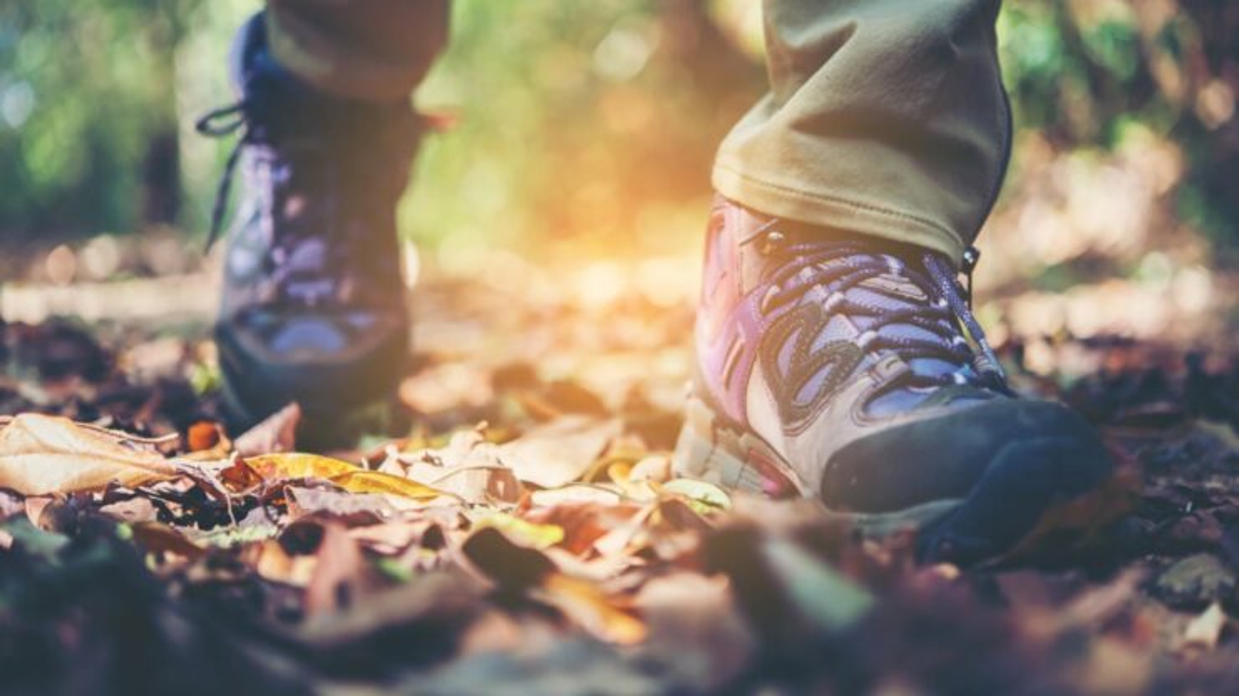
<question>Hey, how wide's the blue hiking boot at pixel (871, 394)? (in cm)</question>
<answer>12.2</answer>
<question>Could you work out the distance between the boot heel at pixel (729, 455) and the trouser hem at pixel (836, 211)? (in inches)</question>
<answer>5.2</answer>
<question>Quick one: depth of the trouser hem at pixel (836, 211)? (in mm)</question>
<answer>795</answer>
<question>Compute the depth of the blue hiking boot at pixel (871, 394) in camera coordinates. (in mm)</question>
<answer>738</answer>
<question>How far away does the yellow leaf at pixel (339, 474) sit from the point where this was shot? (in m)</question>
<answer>0.791</answer>
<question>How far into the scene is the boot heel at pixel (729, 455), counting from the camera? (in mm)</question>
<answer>831</answer>
